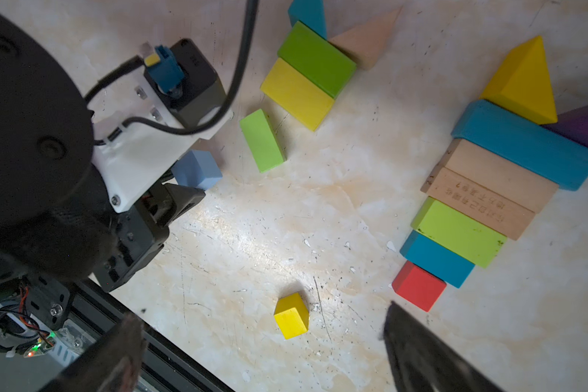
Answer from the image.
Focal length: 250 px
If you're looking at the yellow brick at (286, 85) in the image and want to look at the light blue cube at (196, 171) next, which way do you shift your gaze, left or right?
left
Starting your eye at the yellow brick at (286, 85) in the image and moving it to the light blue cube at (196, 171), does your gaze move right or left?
left
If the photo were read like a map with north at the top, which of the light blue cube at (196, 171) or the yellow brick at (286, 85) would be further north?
the yellow brick
